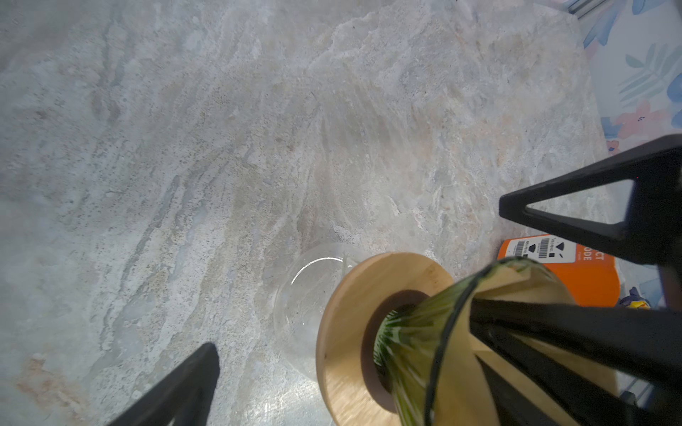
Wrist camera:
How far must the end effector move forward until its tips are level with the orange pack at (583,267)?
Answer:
Around 0.145 meters forward.
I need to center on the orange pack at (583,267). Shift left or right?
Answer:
My answer: right.
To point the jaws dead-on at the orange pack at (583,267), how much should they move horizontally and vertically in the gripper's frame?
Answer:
Move 0.272 meters right and 0.073 meters down.
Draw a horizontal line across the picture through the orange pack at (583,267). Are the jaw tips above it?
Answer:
No.
